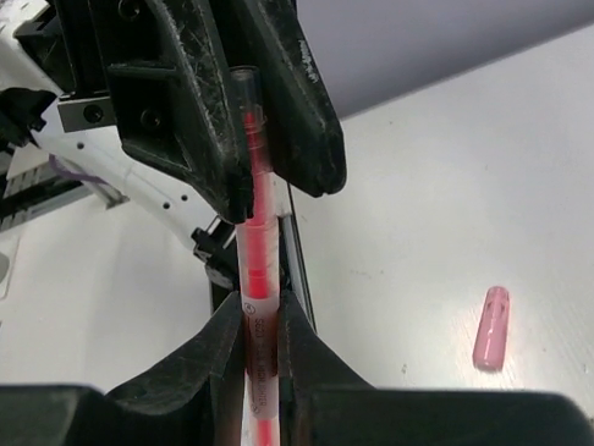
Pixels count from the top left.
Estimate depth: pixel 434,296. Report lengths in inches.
20.4
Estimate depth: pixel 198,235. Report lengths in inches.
18.4
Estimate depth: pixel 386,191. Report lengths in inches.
24.5
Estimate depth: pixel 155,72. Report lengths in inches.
4.6
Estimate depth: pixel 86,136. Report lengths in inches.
18.0
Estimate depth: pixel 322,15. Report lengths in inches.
25.7
